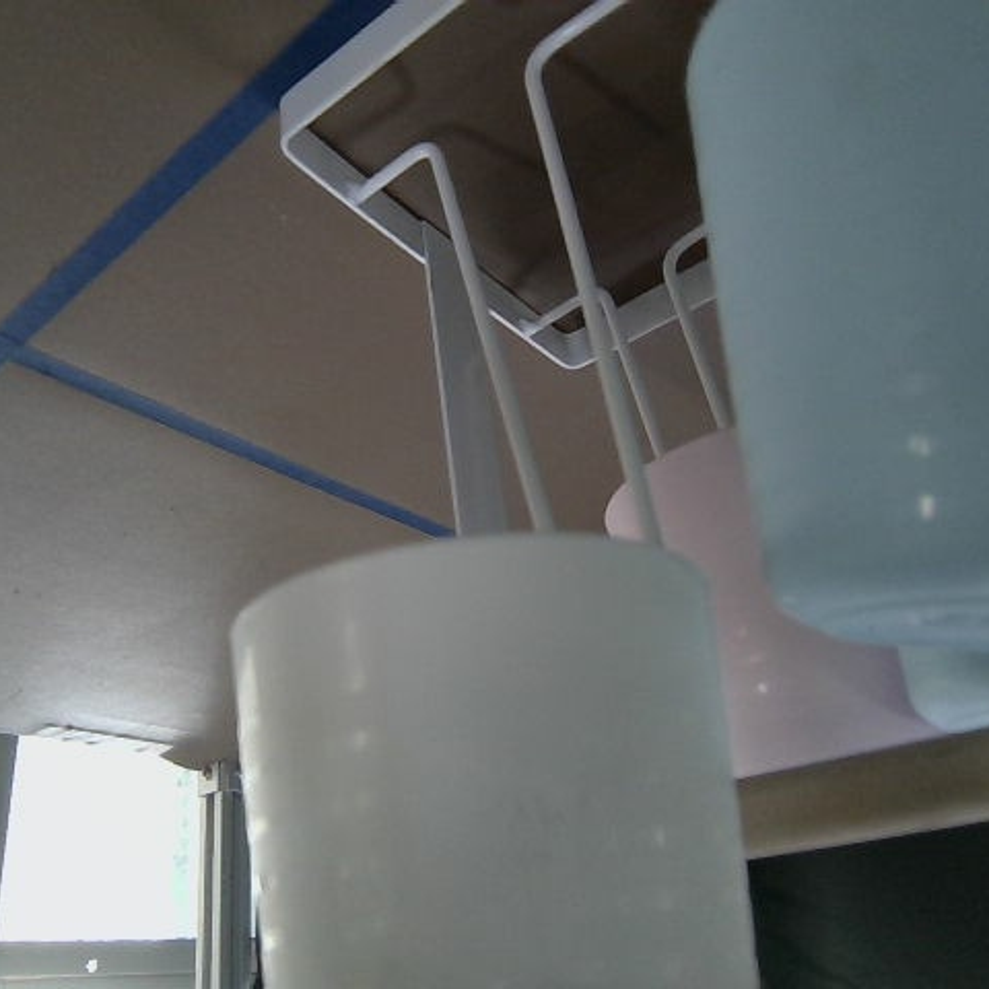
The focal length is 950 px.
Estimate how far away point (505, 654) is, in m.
0.100
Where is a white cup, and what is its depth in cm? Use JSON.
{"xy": [491, 798], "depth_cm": 9.6}
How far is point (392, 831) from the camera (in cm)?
9.8
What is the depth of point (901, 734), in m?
0.195
